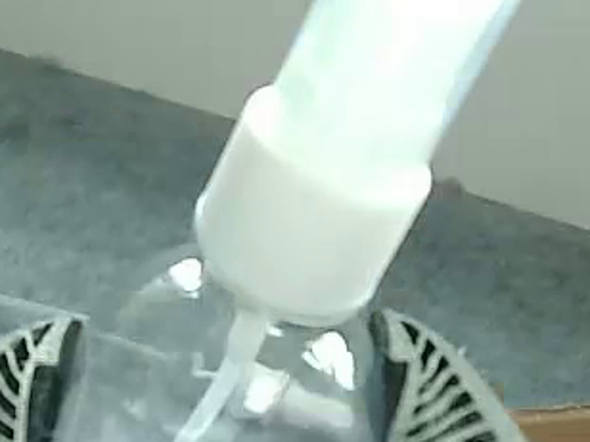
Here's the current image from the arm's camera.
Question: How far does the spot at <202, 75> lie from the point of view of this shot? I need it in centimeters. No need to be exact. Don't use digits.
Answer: Fifty centimetres.

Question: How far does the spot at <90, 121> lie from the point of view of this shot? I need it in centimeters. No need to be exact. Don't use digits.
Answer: Forty-seven centimetres.

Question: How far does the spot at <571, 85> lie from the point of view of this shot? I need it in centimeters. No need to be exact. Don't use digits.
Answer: Forty-five centimetres.

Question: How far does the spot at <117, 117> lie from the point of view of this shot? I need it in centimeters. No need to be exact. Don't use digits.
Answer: Forty-eight centimetres.

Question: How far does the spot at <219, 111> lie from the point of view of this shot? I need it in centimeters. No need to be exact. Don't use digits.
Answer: Fifty-one centimetres.

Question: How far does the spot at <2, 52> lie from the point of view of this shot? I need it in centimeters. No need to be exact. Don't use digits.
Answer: Fifty-two centimetres.

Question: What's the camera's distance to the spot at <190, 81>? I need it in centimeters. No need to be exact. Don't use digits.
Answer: Fifty centimetres.

